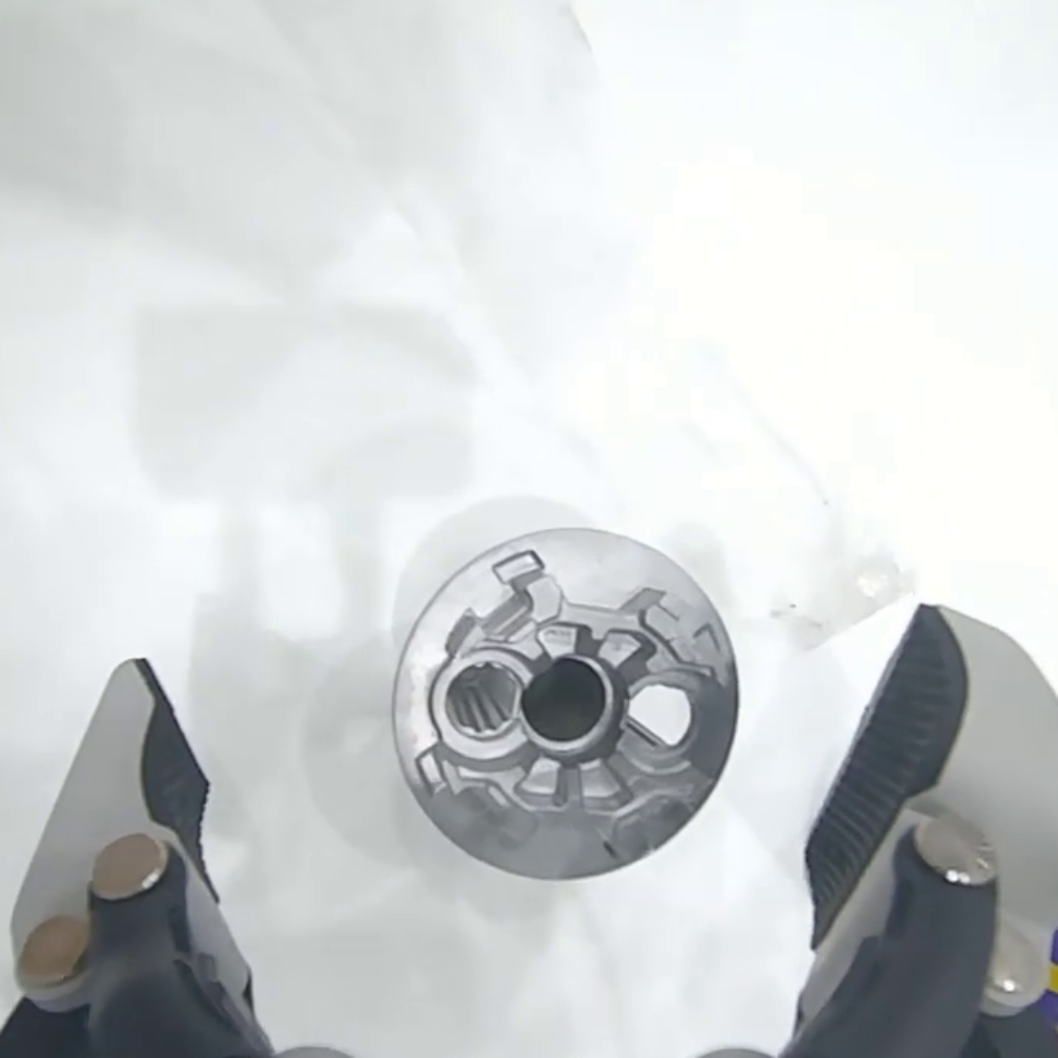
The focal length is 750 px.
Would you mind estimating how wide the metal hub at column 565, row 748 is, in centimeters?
About 6 centimeters.
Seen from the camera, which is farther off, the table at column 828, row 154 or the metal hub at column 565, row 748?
The table.
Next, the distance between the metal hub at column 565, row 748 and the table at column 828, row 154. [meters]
About 0.16 meters.
